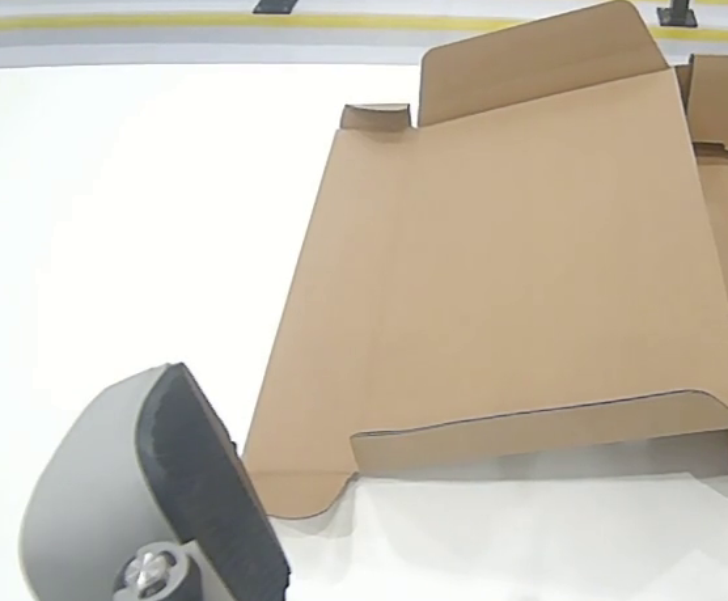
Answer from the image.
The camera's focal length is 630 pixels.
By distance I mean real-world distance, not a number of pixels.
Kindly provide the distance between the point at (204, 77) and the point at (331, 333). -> ~0.339 m
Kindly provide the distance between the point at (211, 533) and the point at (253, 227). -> ~0.403 m
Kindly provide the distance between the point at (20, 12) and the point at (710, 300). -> ~3.037 m
